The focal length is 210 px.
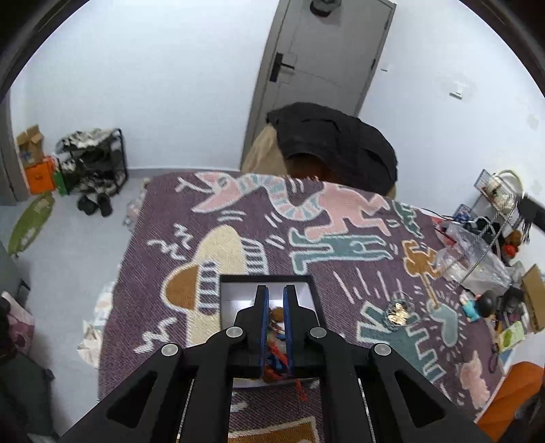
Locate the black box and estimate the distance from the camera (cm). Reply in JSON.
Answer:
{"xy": [238, 290], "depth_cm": 21.7}

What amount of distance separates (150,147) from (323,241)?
5.392 ft

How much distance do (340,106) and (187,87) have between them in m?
1.200

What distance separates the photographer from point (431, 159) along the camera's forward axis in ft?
2.873

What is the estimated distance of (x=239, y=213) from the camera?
1.211 ft

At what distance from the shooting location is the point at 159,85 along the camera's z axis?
3.377 ft

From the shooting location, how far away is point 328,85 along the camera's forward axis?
1.271 meters

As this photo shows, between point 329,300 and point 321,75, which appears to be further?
point 321,75

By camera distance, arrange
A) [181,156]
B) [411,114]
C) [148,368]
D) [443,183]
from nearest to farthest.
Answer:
[148,368]
[443,183]
[411,114]
[181,156]

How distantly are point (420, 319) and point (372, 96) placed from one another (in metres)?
1.687

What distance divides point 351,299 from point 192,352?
272 mm

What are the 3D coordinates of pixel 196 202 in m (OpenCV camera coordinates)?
(-0.141, -0.062, 0.358)

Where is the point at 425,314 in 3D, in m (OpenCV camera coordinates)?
(0.284, 0.144, 0.298)

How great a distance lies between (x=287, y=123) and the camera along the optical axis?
55.0 centimetres

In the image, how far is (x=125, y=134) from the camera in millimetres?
1204

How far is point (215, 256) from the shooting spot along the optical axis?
29.3 cm

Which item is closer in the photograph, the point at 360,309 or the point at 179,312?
the point at 179,312

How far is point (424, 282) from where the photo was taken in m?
0.356
